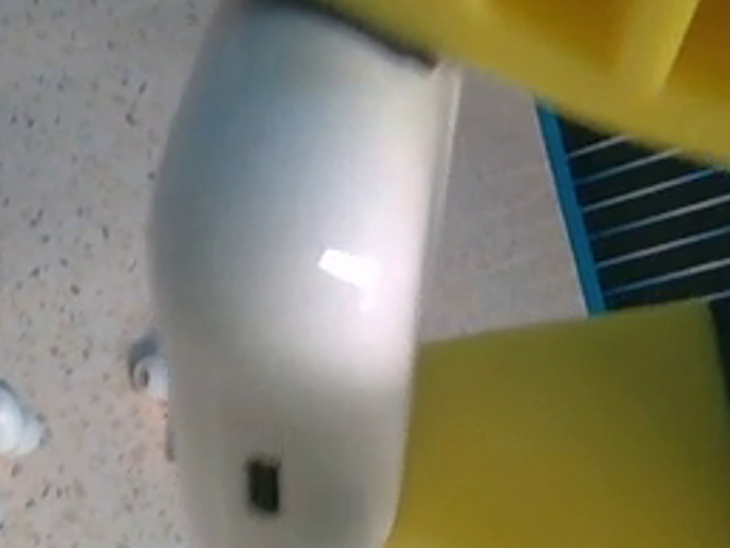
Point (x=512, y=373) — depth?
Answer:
Maybe 5.5in.
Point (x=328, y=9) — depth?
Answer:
Maybe 3.3in.
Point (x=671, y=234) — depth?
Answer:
Maybe 27.7in.
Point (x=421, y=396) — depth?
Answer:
Maybe 5.3in.
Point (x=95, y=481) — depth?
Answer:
Maybe 10.2in.
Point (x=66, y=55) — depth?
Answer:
Maybe 11.7in.
